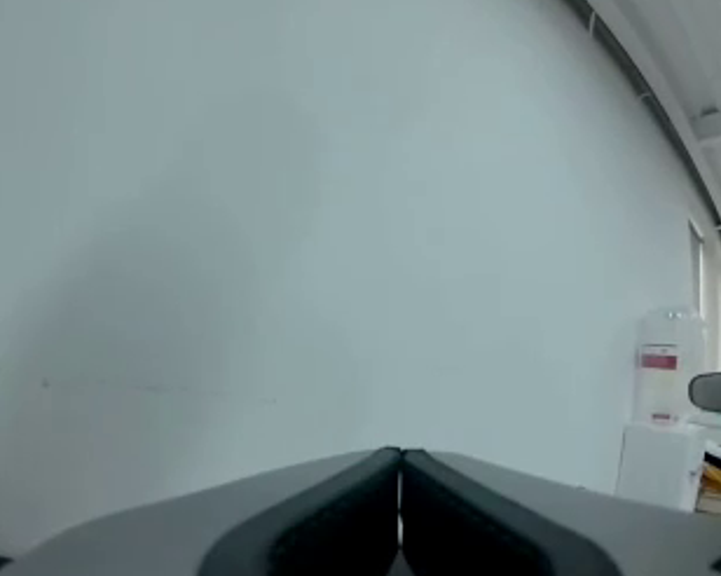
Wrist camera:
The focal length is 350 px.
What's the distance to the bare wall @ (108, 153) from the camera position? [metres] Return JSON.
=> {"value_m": 0.449}
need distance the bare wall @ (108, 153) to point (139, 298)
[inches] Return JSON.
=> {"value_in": 8.5}
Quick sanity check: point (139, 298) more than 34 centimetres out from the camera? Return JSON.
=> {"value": true}
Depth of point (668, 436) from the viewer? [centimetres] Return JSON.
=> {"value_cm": 100.0}
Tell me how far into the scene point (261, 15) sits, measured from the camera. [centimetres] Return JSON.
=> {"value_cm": 57.2}
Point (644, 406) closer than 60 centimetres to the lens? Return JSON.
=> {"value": false}
